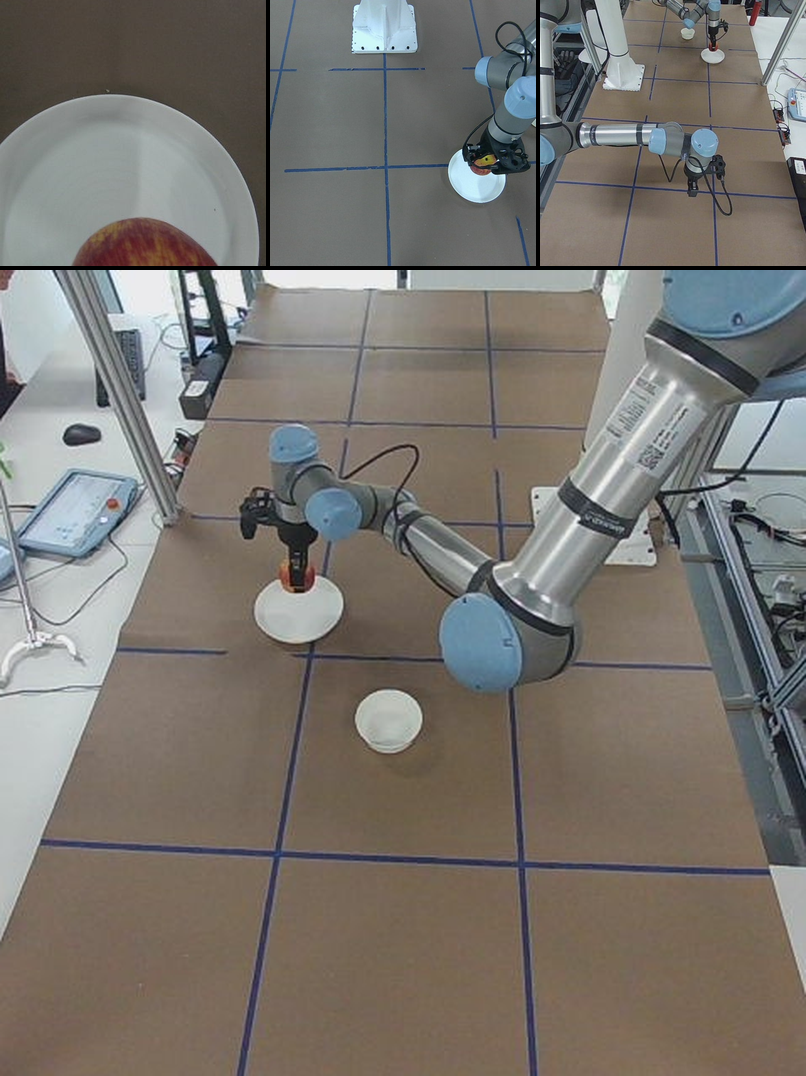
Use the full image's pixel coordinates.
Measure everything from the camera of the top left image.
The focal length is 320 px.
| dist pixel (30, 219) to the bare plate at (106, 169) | 6.0 cm |
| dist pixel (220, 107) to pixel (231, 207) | 6.8 cm |
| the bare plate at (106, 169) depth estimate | 21.3 cm |
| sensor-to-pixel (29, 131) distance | 20.2 cm |
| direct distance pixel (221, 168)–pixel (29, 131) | 12.6 cm |
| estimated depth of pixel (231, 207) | 21.1 cm |
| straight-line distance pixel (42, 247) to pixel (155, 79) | 13.7 cm |
